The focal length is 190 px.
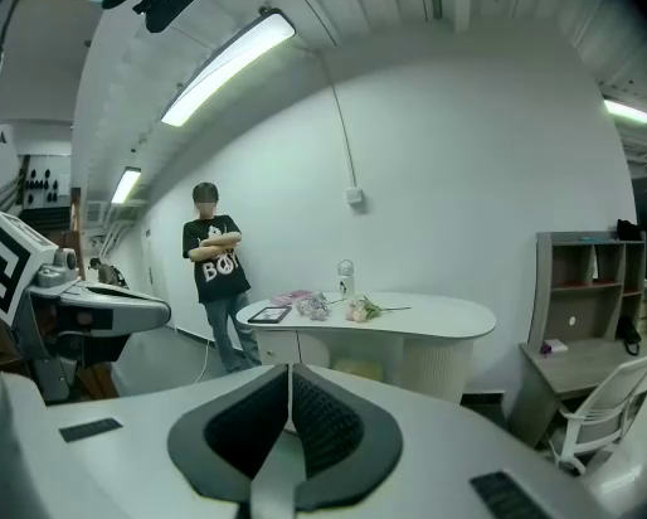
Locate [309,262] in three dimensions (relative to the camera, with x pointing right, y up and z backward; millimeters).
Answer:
(-97, -21, -1284)

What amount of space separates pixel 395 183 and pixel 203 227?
130.9 centimetres

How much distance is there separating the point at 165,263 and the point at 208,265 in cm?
205.7

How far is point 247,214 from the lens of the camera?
1490 millimetres

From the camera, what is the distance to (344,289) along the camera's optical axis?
3.306ft

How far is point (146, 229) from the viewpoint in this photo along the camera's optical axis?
2.74m

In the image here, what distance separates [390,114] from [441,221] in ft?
2.21

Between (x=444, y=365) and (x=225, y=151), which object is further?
(x=225, y=151)

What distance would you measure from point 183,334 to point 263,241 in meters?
2.37

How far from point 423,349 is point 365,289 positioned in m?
0.56

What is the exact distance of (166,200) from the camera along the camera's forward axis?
220.7 cm

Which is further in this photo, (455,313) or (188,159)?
(188,159)

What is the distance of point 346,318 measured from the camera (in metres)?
0.72

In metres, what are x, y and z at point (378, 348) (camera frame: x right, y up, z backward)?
(0.359, -0.553, -1.130)

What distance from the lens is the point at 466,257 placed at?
892 mm

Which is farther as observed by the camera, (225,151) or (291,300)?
(225,151)

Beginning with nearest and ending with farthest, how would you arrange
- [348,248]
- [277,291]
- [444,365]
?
[444,365]
[348,248]
[277,291]

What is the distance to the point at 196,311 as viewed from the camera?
6.795 ft

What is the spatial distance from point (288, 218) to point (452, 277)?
1070 mm

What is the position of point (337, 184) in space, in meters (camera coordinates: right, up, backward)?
(0.095, 0.460, -1.153)

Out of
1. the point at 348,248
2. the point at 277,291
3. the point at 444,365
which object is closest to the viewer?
the point at 444,365

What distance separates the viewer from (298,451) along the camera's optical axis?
2.353 feet

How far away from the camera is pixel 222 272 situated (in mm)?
1221
